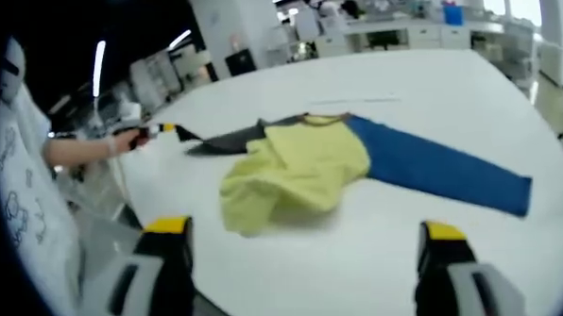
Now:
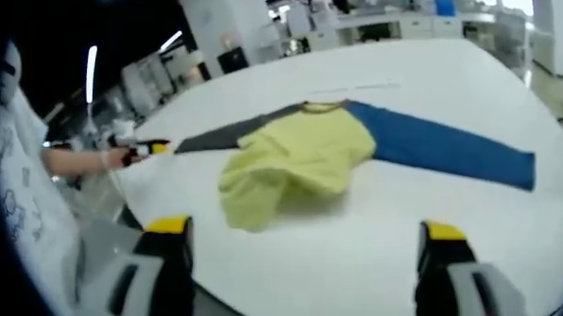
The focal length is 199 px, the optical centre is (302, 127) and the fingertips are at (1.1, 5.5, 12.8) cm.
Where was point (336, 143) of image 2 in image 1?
[332, 159]
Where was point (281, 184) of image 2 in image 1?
[273, 197]
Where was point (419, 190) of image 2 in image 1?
[409, 211]
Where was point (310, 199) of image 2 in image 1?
[301, 213]
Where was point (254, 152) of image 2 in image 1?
[258, 160]
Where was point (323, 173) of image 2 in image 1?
[313, 190]
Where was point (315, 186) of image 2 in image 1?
[304, 202]
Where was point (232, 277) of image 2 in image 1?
[226, 278]
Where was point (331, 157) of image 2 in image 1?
[325, 172]
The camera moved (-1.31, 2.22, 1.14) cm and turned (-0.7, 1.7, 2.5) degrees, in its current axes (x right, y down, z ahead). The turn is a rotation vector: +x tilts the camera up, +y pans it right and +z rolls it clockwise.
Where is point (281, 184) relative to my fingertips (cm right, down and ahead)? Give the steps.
In image 1: (273, 197)
Lens distortion: too large to triangulate
Estimated depth ≈ 27.0 cm
Right of the camera ≈ -2.9 cm
Down from the camera ≈ 8.0 cm
Offset = (right, down, depth) - fingertips = (-2.9, 8.0, 27.0) - (1.1, 5.5, 12.8) = (-4.0, 2.5, 14.2) cm
Between the fingers? no
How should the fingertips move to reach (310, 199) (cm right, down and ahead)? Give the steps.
In image 1: (301, 213)
Lens distortion: too large to triangulate
Estimated depth ≈ 28.1 cm
Right of the camera ≈ 1.2 cm
Down from the camera ≈ 10.7 cm
Offset = (right, down, depth) - fingertips = (1.2, 10.7, 28.1) - (1.1, 5.5, 12.8) = (0.1, 5.2, 15.3) cm
Between the fingers? no
